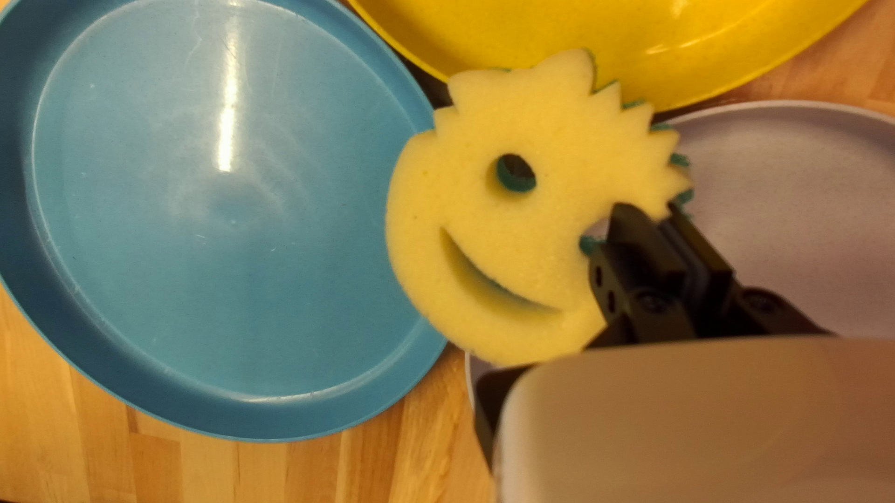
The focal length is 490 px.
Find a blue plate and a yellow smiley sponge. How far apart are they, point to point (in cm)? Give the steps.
Blue plate: pixel (212, 118), depth ≈ 23.9 cm
Yellow smiley sponge: pixel (536, 154), depth ≈ 14.8 cm
Difference in the image plane ≈ 14.4 cm
Depth difference = 23.9 − 14.8 = 9.1 cm
Distance = √(difference in the image plane² + depth difference²) = √(14.4² + 9.1²) = 17.0 cm
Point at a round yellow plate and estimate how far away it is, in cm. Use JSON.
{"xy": [682, 48], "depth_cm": 20.8}
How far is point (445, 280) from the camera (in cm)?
16.6
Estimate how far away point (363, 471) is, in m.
0.319
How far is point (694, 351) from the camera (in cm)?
7.7
